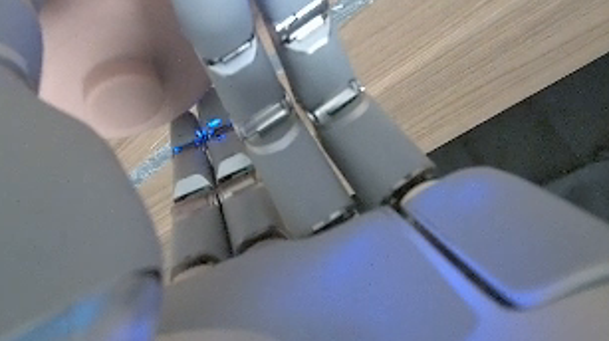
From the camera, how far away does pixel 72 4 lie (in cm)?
11.0

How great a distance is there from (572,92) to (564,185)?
0.073 meters

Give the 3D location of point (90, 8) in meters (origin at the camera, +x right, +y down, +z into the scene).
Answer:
(-0.060, -0.041, 0.112)

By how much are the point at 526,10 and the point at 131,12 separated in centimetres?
25.3

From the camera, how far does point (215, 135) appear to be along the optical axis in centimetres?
14.8

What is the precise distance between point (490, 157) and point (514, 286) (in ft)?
1.324

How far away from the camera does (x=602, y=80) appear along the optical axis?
1.329ft

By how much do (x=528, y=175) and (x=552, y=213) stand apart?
0.386 m

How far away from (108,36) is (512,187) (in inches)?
4.14

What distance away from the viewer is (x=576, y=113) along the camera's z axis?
0.413m

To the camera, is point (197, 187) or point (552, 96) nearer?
point (197, 187)

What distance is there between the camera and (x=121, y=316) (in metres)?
0.048

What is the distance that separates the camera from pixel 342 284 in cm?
6.9

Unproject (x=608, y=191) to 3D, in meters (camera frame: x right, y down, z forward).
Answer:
(0.237, 0.013, 0.400)

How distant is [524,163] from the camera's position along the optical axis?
0.430 meters

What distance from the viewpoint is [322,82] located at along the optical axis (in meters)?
0.119

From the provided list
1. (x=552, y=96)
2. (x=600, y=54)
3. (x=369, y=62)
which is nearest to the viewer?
(x=369, y=62)

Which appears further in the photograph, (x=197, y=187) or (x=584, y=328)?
(x=197, y=187)

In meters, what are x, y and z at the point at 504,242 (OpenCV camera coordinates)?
(0.029, 0.009, 0.072)

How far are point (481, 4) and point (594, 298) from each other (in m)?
0.233

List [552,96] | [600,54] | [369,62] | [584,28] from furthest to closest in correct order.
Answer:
[552,96], [600,54], [584,28], [369,62]

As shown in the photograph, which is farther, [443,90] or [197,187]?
[443,90]

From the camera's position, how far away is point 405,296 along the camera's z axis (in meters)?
0.068
